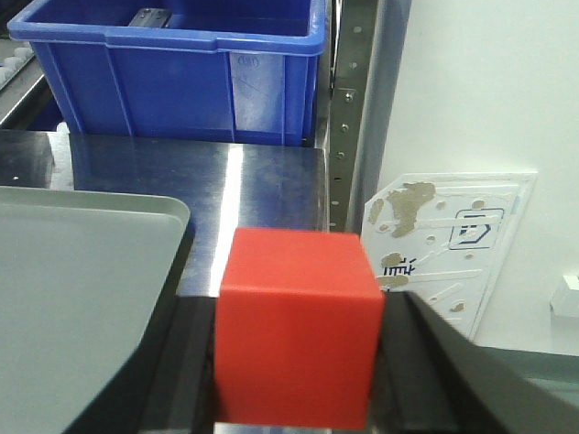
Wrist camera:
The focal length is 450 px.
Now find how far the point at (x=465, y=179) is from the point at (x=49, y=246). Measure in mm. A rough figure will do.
688
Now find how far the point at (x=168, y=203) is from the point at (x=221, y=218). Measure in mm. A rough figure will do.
54
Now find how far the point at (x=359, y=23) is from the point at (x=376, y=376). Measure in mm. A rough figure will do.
592
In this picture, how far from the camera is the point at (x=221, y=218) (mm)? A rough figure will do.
464
